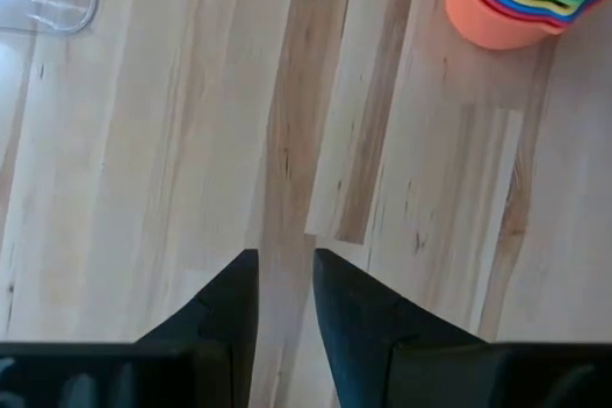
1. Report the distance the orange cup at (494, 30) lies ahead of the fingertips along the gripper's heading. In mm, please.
approximately 156 mm
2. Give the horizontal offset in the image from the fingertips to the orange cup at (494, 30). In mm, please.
right by 136 mm
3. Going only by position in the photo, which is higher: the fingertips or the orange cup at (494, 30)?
the orange cup at (494, 30)
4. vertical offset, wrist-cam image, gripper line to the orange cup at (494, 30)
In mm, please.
up by 76 mm
